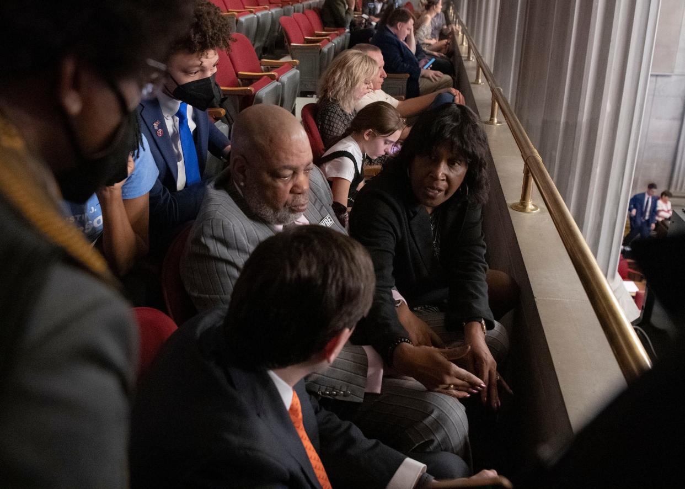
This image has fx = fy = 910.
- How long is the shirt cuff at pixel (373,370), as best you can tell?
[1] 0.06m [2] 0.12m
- [2] 0.12m
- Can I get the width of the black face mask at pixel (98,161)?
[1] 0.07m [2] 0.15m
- [2] 0.15m
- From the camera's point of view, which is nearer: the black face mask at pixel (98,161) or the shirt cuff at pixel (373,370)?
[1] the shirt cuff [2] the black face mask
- [2] the black face mask
